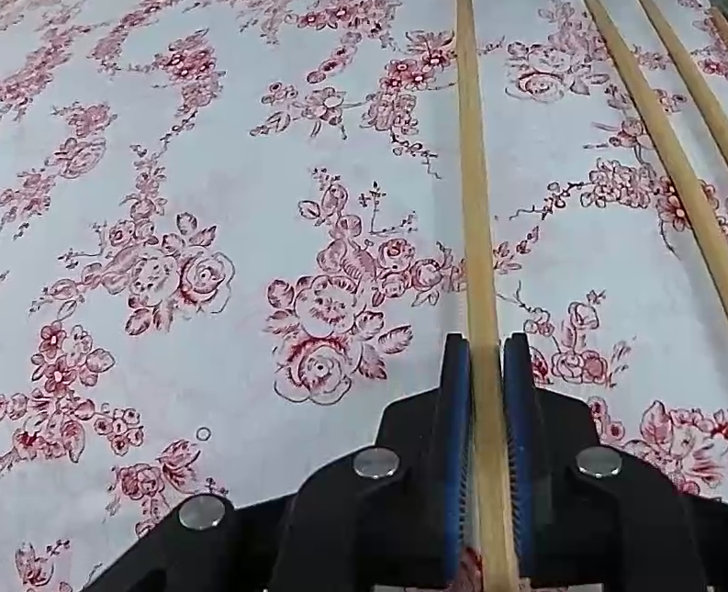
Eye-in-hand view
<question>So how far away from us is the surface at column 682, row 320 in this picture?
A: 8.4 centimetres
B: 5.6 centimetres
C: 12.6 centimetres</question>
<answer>C</answer>
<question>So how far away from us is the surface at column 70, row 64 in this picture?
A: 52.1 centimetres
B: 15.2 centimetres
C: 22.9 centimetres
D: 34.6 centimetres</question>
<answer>C</answer>
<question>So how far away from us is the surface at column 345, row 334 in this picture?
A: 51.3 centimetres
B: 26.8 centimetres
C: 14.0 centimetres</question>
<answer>C</answer>
